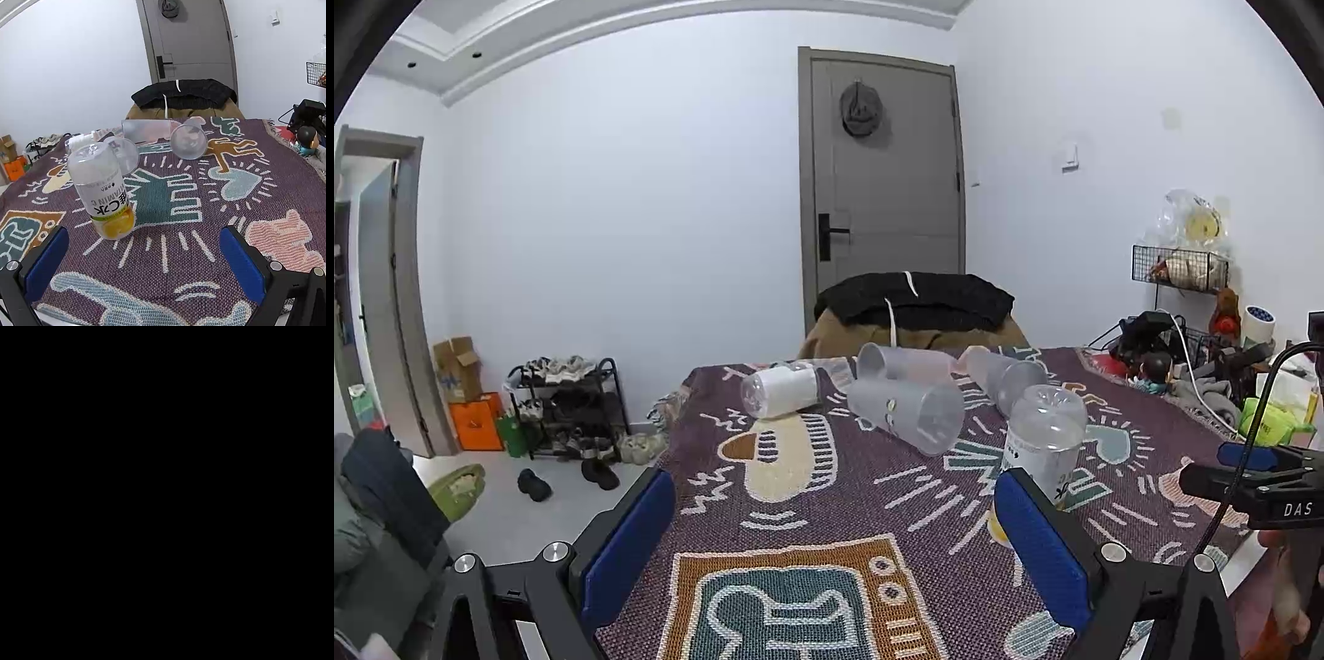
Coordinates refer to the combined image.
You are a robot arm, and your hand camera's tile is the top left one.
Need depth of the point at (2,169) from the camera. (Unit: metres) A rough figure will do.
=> Around 1.97 m
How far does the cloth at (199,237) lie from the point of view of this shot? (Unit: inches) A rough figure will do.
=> Around 9 in
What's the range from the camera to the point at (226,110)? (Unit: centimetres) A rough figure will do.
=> Around 70 cm
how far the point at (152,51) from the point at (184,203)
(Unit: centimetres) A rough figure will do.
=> Around 172 cm
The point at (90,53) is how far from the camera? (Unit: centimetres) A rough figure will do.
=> Around 151 cm
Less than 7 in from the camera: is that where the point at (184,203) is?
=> No
